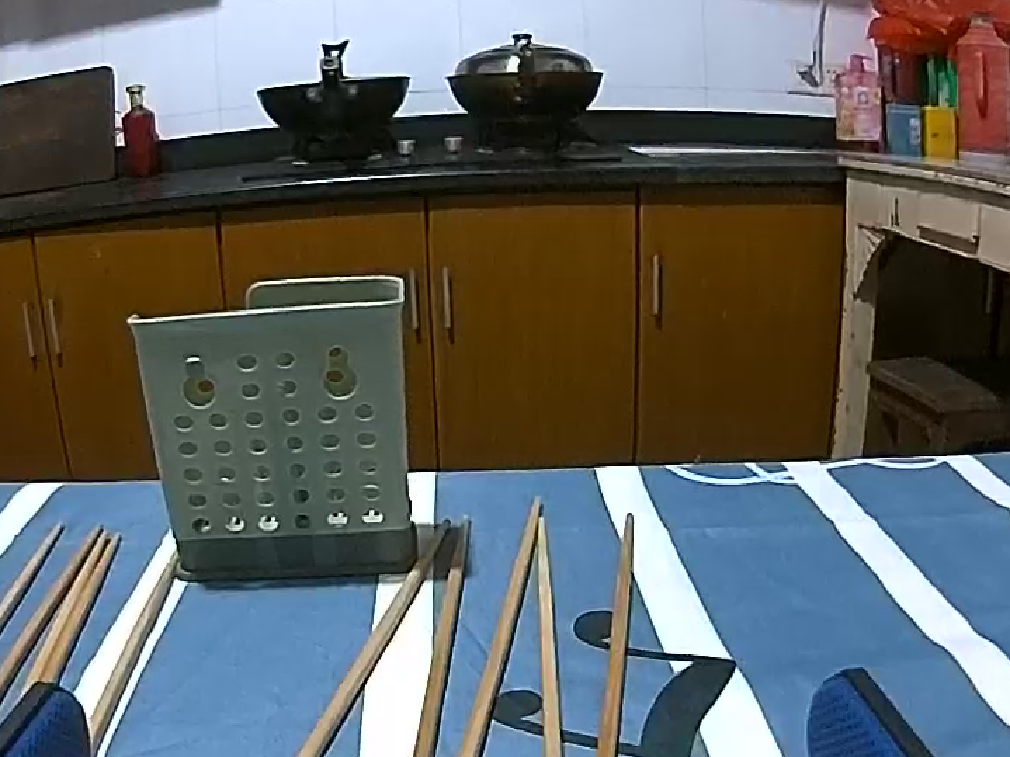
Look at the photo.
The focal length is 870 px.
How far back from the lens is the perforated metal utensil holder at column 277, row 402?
Maybe 417 millimetres.
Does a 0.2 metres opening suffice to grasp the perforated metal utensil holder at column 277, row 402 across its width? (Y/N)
Y
